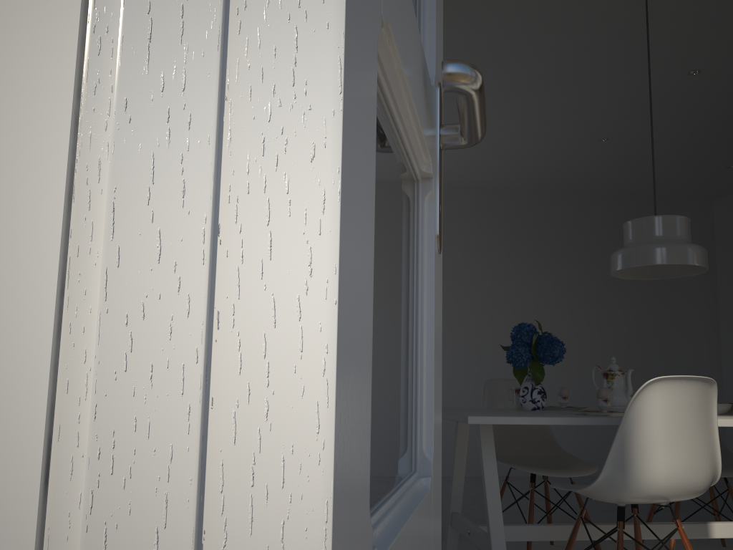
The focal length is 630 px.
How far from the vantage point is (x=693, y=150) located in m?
4.84

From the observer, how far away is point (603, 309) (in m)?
5.81

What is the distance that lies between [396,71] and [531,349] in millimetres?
2110

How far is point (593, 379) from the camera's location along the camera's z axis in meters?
2.68

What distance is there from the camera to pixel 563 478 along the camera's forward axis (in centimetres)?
544

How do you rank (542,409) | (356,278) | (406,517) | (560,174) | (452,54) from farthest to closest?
1. (560,174)
2. (452,54)
3. (542,409)
4. (406,517)
5. (356,278)

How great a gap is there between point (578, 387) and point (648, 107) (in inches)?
101

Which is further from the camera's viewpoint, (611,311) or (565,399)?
(611,311)

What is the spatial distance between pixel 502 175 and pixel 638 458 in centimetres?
392

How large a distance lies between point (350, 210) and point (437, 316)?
0.45m

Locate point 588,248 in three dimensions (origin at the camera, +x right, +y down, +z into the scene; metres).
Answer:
(2.06, -0.47, 5.87)

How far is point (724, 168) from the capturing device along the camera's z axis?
17.1 feet

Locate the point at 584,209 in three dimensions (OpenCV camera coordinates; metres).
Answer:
(2.03, -0.84, 5.91)

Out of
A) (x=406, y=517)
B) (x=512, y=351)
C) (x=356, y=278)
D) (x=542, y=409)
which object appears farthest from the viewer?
(x=542, y=409)

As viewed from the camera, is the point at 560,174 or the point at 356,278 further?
the point at 560,174

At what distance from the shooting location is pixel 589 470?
272cm

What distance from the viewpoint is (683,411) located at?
1902 millimetres

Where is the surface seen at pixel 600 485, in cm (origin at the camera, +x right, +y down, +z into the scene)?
(71, 56, 193)

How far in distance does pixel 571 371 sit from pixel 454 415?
150 inches

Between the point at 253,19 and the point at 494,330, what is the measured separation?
5.59m

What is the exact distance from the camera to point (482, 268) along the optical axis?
5696mm

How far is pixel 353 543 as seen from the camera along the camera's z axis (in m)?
0.32

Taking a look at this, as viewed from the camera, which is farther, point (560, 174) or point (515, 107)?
point (560, 174)
